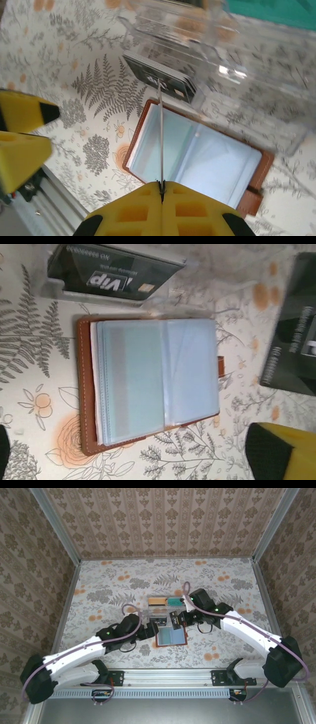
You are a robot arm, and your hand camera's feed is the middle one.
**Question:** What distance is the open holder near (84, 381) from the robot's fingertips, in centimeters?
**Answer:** 10.0 centimeters

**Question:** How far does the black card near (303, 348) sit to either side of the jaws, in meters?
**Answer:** right 0.105 meters

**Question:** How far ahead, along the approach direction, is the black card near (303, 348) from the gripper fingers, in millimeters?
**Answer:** 65 millimeters

